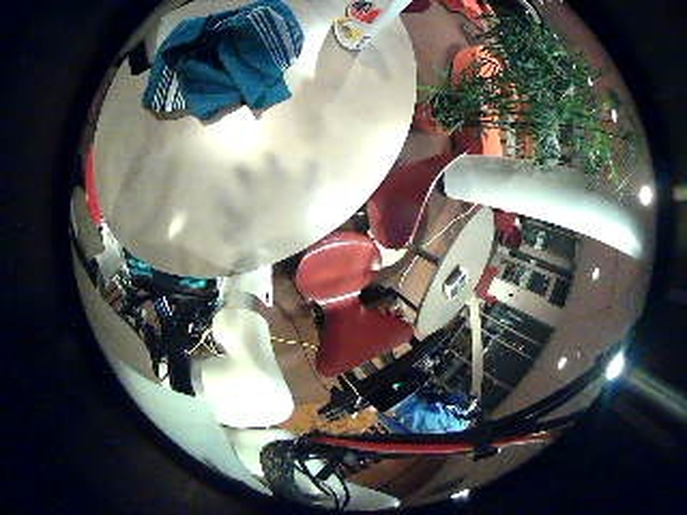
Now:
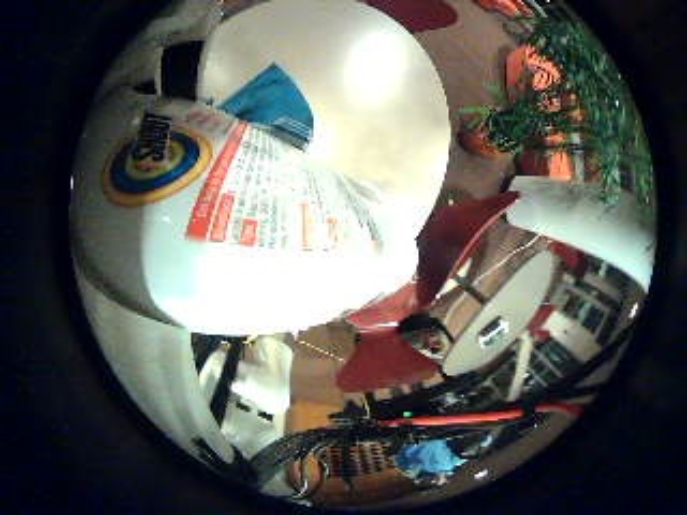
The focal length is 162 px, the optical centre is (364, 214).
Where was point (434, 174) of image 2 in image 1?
[405, 112]
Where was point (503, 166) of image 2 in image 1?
[442, 144]
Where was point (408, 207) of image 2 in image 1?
[385, 135]
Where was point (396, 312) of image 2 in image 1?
[358, 278]
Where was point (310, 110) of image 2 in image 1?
[301, 35]
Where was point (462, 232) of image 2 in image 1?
[423, 176]
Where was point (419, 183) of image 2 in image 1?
[393, 116]
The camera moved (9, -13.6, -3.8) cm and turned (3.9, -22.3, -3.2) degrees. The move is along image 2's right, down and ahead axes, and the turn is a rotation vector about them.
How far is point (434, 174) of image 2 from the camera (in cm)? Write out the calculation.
Match in image 1: (405, 112)
Lens distortion: too large to triangulate
Estimated depth ≈ 35.1 cm
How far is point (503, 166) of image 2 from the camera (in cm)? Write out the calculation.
Match in image 1: (442, 144)
Lens distortion: too large to triangulate
Estimated depth ≈ 124.4 cm
